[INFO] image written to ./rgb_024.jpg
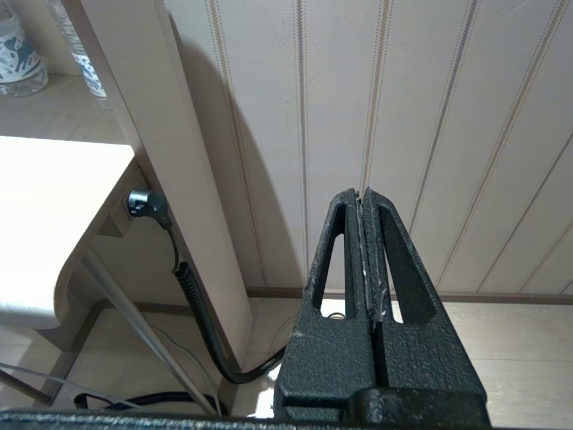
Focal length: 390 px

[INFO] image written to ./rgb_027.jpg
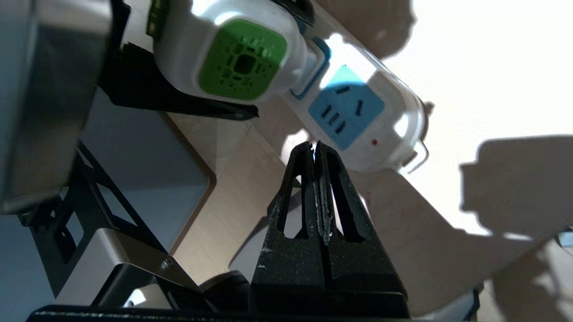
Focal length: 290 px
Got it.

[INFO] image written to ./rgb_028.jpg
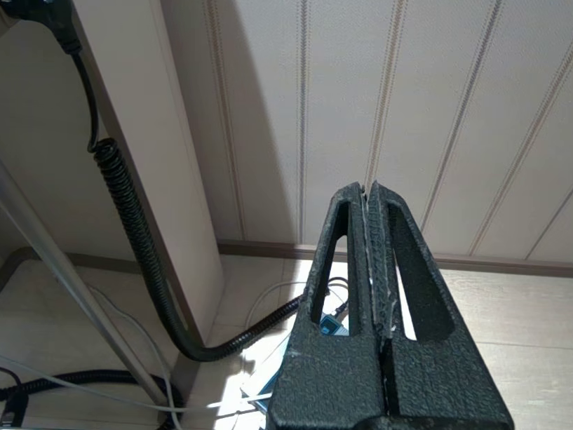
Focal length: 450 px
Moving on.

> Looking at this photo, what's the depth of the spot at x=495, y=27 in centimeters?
53.2 cm
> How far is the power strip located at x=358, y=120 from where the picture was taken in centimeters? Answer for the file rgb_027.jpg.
15.7 cm
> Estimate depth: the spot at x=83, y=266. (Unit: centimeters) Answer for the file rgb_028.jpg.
103.6 cm
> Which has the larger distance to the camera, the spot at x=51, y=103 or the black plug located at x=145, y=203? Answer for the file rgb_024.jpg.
The spot at x=51, y=103
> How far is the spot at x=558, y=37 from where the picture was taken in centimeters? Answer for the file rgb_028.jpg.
51.9 cm
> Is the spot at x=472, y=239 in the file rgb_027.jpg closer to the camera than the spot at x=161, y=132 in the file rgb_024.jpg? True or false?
True
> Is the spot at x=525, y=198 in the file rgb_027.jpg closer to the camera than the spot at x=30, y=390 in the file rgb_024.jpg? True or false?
True
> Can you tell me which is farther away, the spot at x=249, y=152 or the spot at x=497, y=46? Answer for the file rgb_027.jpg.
The spot at x=249, y=152
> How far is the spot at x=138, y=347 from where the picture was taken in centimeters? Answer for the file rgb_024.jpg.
110.9 cm
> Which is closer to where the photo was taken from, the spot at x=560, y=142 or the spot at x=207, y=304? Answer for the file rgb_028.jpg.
The spot at x=560, y=142
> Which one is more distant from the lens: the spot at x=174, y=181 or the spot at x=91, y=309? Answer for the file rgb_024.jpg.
The spot at x=91, y=309
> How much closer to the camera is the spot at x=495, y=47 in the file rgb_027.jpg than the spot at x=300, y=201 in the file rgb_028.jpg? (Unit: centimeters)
73.0 cm
